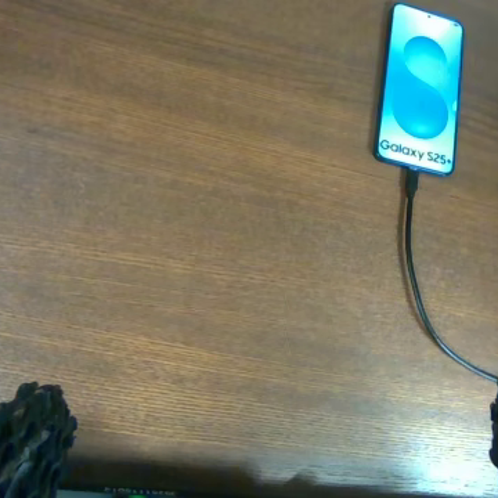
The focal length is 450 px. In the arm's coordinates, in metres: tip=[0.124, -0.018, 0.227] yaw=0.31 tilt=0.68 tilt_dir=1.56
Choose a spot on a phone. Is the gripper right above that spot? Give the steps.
Phone: pixel (417, 133)
Going straight down, the gripper lands at: (198, 355)
Error right in the picture ≈ 0.180 m
Error up in the picture ≈ 0.191 m
Picture right, in the arm's axes = (cos(yaw), sin(yaw)) = (cos(0.31), sin(0.31)) = (0.952, 0.305)
Picture up, in the arm's axes = (-sin(yaw), cos(yaw)) = (-0.305, 0.952)
Move = error right × picture right + error up × picture up = 0.180 × (0.952, 0.305) + 0.191 × (-0.305, 0.952) = (0.113, 0.237) m
Target = tip + move = (0.124, -0.018) + (0.113, 0.237) = (0.237, 0.219) m
Distance to move = √(0.113² + 0.237²) = 0.263 m
Lined up (within 0.02 m)? 0.263 ≥ 0.02, so no
